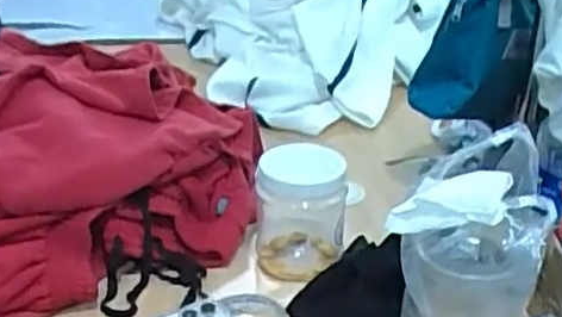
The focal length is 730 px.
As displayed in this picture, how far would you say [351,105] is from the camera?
3.875 feet

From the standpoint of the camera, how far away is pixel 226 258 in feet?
2.634

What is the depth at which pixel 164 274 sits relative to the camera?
2.605 feet

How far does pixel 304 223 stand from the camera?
88.6 cm

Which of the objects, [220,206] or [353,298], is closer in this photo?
[353,298]

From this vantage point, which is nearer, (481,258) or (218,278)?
(481,258)

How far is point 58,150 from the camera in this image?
0.751m

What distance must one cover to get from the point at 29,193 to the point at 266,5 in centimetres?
64.3

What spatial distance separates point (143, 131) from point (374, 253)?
10.88 inches

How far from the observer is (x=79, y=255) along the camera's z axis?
2.406 feet

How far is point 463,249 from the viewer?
58.9 centimetres

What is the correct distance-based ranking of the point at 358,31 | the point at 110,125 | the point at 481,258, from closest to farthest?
1. the point at 481,258
2. the point at 110,125
3. the point at 358,31

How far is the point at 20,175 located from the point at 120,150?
3.92 inches

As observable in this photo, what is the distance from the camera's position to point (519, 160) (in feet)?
1.979

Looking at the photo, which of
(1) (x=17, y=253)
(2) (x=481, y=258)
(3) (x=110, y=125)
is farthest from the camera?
(3) (x=110, y=125)

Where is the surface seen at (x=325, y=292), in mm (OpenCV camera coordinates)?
(47, 140, 762)

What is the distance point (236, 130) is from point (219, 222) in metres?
0.119

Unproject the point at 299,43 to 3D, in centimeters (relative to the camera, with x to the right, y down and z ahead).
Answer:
(3.2, -19.4, 124.6)

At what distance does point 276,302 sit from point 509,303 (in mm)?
252

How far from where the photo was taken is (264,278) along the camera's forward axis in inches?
31.26

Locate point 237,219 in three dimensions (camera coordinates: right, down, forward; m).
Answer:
(-0.048, 0.068, 0.817)

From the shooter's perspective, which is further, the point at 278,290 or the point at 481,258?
the point at 278,290

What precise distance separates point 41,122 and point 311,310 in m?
0.330
